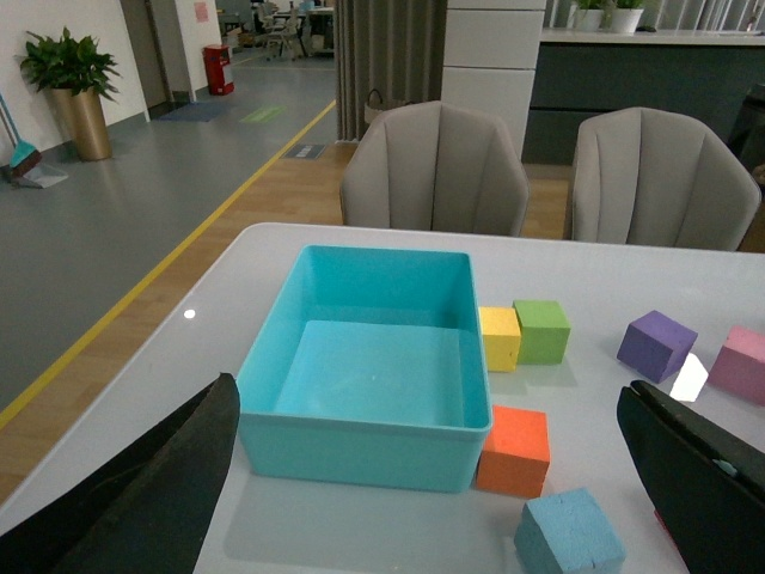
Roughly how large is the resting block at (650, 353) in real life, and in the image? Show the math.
Real size: about 7.7 cm
Edge pixels: (639, 373), (670, 320)
Apparent size = sqrt((670 - 639)^2 + (373 - 320)^2) = 61 px
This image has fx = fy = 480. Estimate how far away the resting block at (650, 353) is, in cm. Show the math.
Depth = focal length * real size / apparent size = 480 * 7.7 / 61 = 60.6 cm
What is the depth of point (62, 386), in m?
1.623
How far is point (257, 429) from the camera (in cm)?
42.7
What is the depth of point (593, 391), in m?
0.581
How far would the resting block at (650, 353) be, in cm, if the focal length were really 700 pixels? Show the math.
Depth = focal length * real size / apparent size = 700 * 7.7 / 61 = 88.4 cm
